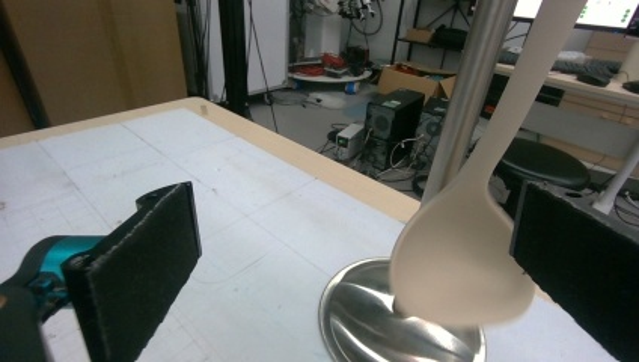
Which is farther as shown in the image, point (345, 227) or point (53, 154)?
point (53, 154)

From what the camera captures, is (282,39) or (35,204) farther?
(282,39)

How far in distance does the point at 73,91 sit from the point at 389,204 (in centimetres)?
176.9

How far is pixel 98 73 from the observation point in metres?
1.635

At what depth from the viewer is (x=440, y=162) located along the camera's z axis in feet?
0.670

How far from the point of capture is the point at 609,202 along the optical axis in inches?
58.71

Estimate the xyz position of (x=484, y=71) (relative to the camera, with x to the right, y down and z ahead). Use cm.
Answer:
(8.6, -5.7, 17.0)

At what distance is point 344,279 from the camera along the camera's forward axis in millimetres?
328

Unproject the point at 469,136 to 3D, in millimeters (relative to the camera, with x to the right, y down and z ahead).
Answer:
(88, -26, 191)

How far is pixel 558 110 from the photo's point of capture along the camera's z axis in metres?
1.611

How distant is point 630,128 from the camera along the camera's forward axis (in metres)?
1.413

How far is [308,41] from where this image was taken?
10.272 ft

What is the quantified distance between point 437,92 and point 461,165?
98.57 inches

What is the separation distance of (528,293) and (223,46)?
1.548 metres

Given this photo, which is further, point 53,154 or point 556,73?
point 556,73

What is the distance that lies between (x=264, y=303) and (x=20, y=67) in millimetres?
1760

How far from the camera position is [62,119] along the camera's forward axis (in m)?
1.578
